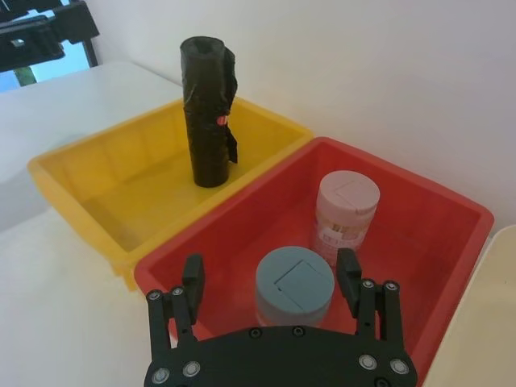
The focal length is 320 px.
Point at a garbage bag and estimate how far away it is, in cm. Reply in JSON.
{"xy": [210, 113], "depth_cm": 30.5}
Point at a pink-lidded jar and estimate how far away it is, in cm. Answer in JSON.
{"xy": [344, 205], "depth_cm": 24.5}
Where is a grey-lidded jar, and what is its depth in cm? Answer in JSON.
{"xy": [295, 287], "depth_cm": 18.9}
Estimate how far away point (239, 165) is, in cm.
39.9
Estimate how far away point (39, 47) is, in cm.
16.6
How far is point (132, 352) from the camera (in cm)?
24.0
